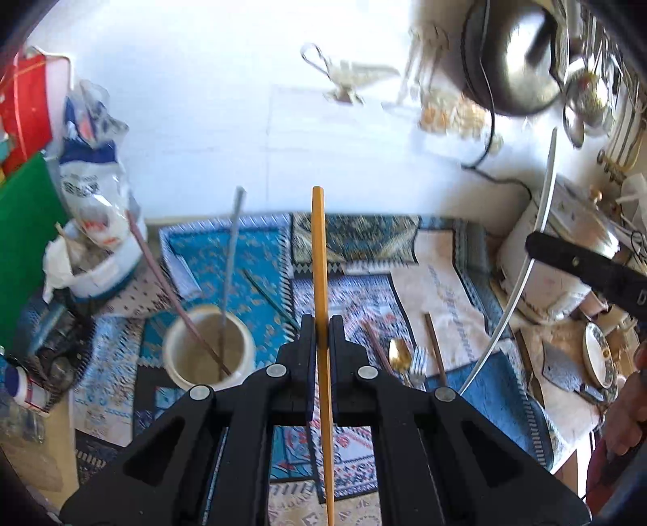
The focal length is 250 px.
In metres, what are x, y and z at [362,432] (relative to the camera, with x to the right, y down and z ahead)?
(0.045, 0.207, 0.245)

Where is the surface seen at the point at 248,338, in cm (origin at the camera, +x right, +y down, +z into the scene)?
(-7.2, 7.4, 22.0)

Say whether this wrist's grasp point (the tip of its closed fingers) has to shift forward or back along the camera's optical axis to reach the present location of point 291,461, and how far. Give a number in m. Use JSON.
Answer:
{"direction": "forward", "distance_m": 0.079}

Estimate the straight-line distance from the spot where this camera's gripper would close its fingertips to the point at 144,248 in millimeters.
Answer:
180

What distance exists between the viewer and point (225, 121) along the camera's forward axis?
11.08 inches

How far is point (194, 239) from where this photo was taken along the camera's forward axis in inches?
15.50

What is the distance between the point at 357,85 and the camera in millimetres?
267

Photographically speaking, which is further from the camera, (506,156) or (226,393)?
(506,156)

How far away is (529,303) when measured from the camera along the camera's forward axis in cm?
36.6

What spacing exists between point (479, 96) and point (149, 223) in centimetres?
58.0

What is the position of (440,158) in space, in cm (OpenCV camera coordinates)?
(19.4, -17.0, 35.7)

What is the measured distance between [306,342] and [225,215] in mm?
358

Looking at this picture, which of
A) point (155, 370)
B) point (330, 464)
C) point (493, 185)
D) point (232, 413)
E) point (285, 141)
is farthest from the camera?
point (493, 185)

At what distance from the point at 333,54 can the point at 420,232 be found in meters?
0.355

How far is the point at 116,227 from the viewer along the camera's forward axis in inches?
9.40

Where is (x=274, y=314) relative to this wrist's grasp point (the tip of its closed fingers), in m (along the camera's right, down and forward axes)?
(-0.070, 0.041, 0.211)

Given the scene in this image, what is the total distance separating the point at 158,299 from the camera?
12.27 inches

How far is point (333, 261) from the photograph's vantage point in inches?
16.93

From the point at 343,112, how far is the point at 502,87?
0.233 meters

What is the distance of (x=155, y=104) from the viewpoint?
0.233 m

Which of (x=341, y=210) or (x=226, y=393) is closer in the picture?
(x=226, y=393)

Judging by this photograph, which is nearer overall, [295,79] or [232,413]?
[232,413]

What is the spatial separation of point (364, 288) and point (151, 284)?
0.347 metres

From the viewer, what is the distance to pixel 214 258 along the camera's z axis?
0.390m

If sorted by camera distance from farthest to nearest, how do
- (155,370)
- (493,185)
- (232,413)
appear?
(493,185)
(155,370)
(232,413)

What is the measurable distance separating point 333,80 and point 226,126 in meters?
0.156

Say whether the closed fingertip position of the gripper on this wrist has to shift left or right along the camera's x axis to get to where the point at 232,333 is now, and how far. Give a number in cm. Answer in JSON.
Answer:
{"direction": "left", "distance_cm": 9.1}
